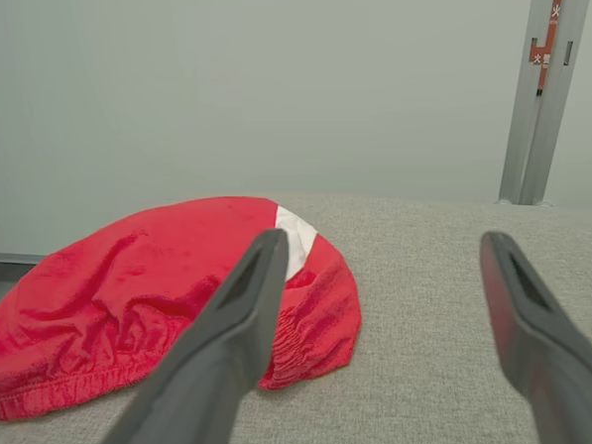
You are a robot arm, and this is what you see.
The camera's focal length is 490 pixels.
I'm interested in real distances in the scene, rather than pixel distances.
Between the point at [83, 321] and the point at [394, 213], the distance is 274 mm.
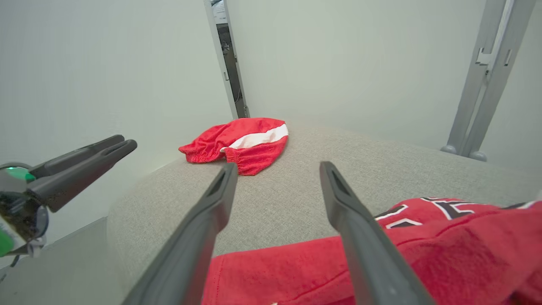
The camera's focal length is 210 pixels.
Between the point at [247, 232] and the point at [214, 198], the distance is 207 mm.
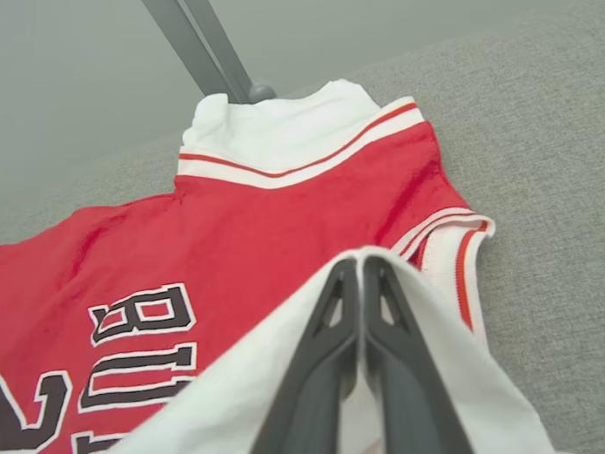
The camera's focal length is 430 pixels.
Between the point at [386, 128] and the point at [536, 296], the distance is 110 mm.
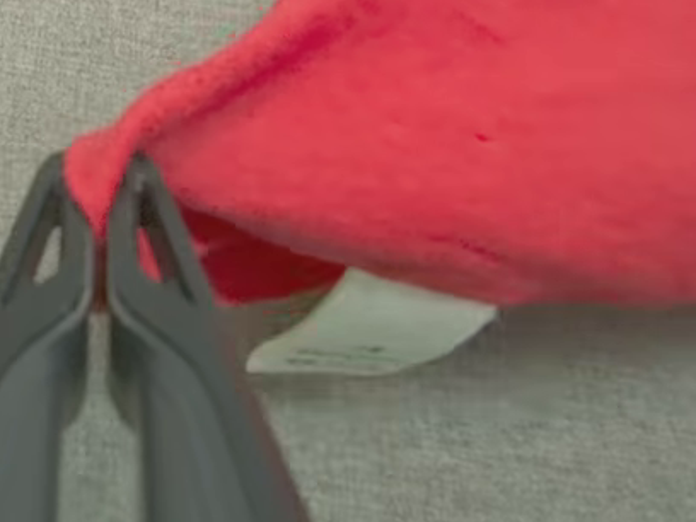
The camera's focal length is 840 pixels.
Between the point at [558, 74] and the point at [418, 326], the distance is 50 mm.
